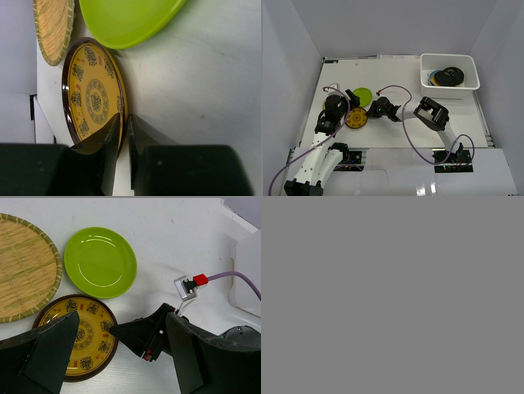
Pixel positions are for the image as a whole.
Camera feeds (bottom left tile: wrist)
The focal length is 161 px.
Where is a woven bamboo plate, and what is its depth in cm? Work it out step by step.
Position in the image: (22, 267)
Opposite edges: (31, 223), (31, 314)
Span in the image = 314 - 223 = 91 px
True span ≈ 15.7 cm
Distance from the camera = focal length · true span / span in the image = 161 · 15.7 / 91 = 27.8 cm
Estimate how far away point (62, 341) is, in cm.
11.4
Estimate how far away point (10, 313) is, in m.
0.245
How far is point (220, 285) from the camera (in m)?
0.488
